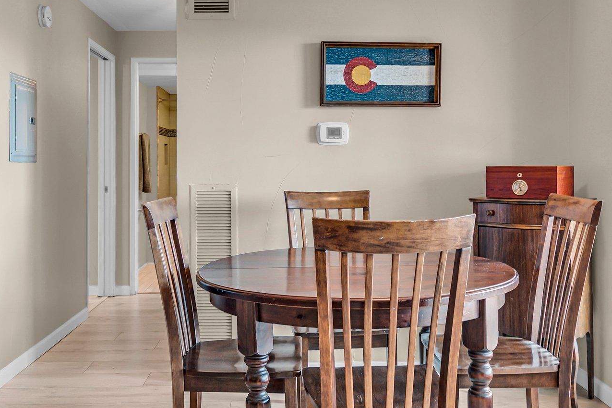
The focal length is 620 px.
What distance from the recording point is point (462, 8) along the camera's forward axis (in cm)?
332

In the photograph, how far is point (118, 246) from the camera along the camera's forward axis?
5381mm

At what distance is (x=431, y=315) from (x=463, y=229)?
241 mm

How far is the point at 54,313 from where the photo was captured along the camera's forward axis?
392 cm

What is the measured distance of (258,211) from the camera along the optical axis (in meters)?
3.33

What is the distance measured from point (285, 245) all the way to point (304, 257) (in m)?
0.99

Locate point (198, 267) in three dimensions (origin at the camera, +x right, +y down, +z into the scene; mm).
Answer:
(-588, 344, 3363)

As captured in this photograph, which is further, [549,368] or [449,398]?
[549,368]

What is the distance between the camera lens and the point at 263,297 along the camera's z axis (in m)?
1.66

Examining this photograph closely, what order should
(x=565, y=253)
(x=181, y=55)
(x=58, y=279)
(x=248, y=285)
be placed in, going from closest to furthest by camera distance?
(x=248, y=285), (x=565, y=253), (x=181, y=55), (x=58, y=279)

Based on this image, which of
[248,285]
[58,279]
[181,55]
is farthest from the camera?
[58,279]

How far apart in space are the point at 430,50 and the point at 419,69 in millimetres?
120

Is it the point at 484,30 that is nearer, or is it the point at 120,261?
the point at 484,30

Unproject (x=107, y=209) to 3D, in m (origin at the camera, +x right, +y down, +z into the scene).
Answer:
(-1.69, 0.04, 5.22)

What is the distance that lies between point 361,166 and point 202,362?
63.8 inches

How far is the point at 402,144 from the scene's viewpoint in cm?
335

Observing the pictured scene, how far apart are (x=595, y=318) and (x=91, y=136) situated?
377 centimetres

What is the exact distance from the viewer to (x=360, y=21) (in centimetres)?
331

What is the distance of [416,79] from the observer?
10.9 ft

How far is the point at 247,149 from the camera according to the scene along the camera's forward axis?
10.9ft

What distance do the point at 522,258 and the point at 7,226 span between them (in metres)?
2.60

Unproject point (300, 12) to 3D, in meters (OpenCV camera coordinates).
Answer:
(-0.03, -1.03, 3.29)

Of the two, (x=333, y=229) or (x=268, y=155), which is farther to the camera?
(x=268, y=155)
